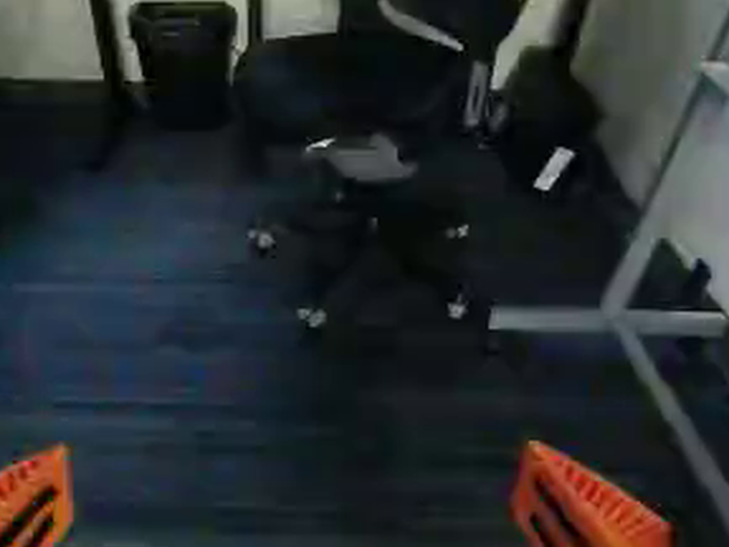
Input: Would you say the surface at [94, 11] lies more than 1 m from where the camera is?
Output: yes
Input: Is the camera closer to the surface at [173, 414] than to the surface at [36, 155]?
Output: yes
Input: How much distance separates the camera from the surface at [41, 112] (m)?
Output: About 2.33 m from the camera.
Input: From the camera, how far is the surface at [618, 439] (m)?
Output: About 1.30 m.
